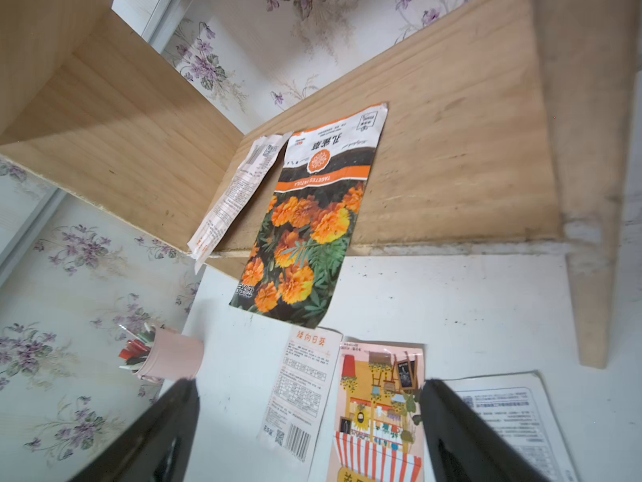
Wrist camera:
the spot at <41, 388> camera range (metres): 0.536
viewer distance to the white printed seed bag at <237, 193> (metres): 0.318
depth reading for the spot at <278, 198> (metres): 0.249
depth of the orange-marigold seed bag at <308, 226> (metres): 0.205
